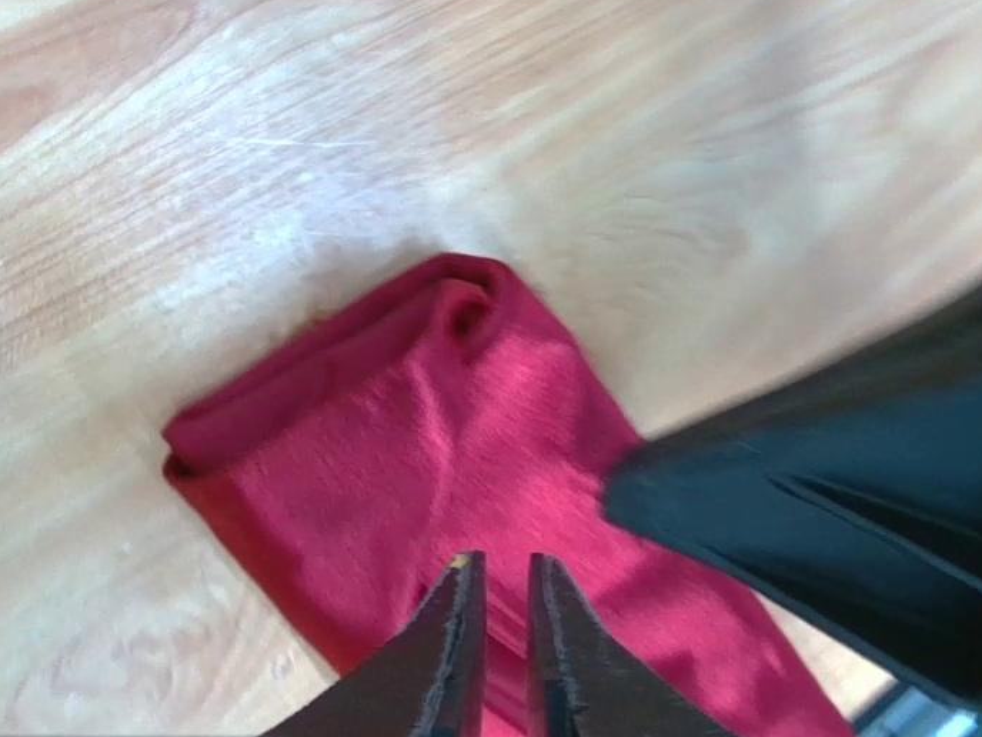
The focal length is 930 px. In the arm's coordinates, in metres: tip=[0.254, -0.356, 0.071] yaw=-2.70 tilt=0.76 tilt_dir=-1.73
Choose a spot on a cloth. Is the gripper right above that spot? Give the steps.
Cloth: pixel (413, 442)
Going straight down, the gripper lands at: (403, 501)
Error right in the picture ≈ 0.002 m
Error up in the picture ≈ 0.013 m
Picture right, in the arm's axes = (cos(yaw), sin(yaw)) = (cos(-2.70), sin(-2.70)) = (-0.904, -0.427)
Picture up, in the arm's axes = (-sin(yaw), cos(yaw)) = (0.427, -0.904)
Move = error right × picture right + error up × picture up = 0.002 × (-0.904, -0.427) + 0.013 × (0.427, -0.904) = (0.004, -0.013) m
Goal = tip + move = (0.254, -0.356) + (0.004, -0.013) = (0.258, -0.369) m
Distance to move = √(0.004² + (-0.013)²) = 0.014 m
Lined up (within 0.02 m)? 0.014 < 0.02, so yes
